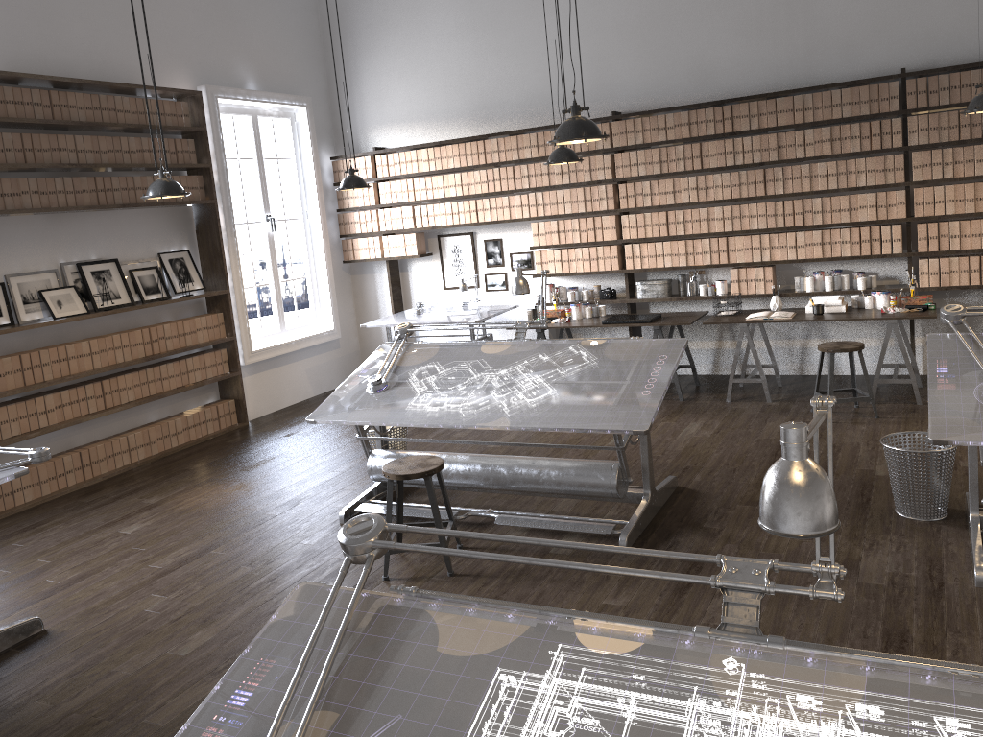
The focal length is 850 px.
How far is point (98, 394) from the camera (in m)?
6.582
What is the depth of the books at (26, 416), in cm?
606.6
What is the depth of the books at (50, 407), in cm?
624.6
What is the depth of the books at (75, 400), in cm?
642.7
